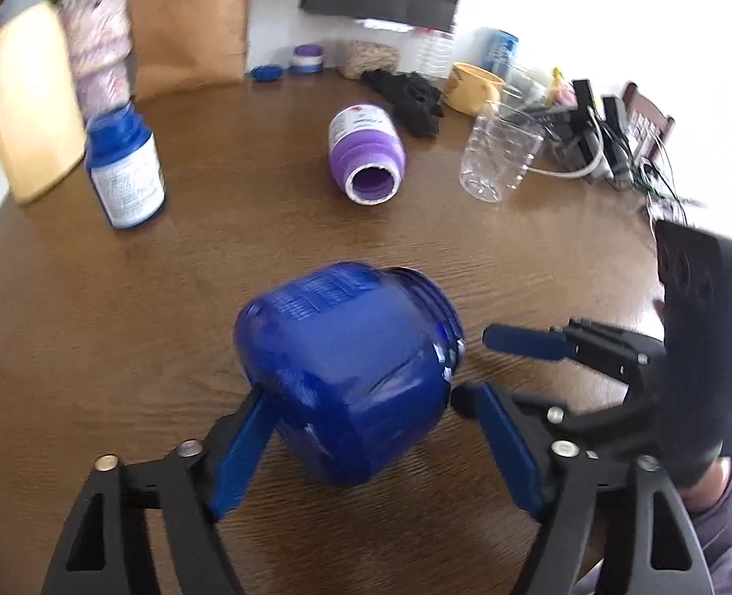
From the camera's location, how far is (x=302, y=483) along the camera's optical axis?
0.471ft

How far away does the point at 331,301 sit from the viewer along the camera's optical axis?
0.335ft

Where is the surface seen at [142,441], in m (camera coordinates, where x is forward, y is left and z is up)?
(0.135, 0.129, -0.081)

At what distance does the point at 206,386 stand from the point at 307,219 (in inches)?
5.83

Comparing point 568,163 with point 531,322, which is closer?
point 531,322

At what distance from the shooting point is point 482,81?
1.294 ft

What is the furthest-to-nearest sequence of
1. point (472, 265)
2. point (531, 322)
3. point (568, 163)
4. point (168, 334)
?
point (568, 163) > point (472, 265) > point (531, 322) > point (168, 334)

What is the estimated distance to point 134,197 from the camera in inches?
7.67

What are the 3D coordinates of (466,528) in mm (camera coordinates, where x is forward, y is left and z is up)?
(138, -55, -130)

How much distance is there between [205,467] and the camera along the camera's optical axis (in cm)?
6.2

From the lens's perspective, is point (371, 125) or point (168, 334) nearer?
point (168, 334)

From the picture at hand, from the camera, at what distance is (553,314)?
236 mm

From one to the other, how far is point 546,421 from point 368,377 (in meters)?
0.079

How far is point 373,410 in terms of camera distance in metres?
0.088

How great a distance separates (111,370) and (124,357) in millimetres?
13

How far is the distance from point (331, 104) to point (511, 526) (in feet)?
1.618

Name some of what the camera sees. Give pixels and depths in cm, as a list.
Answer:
- translucent blue jar (348, 369): 8.9 cm

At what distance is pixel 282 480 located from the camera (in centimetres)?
14.2
